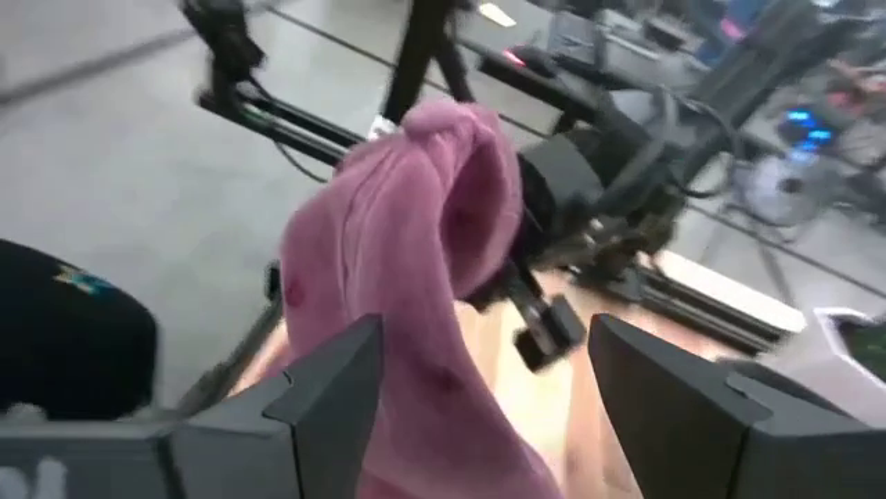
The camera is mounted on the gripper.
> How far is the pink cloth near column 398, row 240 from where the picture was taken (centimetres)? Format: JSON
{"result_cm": 11.5}
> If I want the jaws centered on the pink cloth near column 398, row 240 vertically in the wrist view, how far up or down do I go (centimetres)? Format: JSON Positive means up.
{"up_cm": 1.8}
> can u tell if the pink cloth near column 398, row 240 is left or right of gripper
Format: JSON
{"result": "left"}
